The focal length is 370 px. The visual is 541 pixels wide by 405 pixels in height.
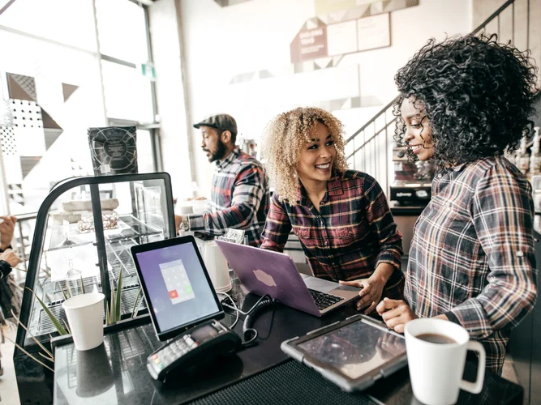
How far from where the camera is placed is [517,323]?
0.73 metres

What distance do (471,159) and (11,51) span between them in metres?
4.75

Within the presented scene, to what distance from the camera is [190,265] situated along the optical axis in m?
0.95

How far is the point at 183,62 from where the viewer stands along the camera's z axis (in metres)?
6.30

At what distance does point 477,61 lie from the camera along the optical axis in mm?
899

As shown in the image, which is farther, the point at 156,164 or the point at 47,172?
the point at 156,164

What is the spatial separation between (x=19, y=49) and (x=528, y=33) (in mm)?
5813

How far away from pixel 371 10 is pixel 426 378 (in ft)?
17.7

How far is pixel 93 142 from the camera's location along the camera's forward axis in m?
1.16

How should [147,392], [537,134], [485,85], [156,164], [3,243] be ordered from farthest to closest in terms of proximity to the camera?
[156,164] > [537,134] > [3,243] > [485,85] > [147,392]

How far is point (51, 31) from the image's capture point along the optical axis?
14.6 ft

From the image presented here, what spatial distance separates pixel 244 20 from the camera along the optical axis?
5874mm

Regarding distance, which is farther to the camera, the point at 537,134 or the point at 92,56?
the point at 92,56

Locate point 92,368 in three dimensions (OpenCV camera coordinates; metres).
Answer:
(-0.38, 0.36, 0.80)

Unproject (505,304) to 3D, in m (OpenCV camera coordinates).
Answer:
(0.46, 0.20, 0.72)

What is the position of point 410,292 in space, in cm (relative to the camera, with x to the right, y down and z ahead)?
(44, 28, 114)

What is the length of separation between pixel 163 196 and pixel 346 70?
15.0 ft

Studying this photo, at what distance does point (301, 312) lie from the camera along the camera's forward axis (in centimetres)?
103

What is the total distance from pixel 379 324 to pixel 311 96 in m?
5.03

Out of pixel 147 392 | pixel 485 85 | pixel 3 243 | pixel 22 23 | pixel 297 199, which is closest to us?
pixel 147 392

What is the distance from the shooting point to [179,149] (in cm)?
635

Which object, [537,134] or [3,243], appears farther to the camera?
[537,134]

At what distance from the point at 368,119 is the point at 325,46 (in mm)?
1248
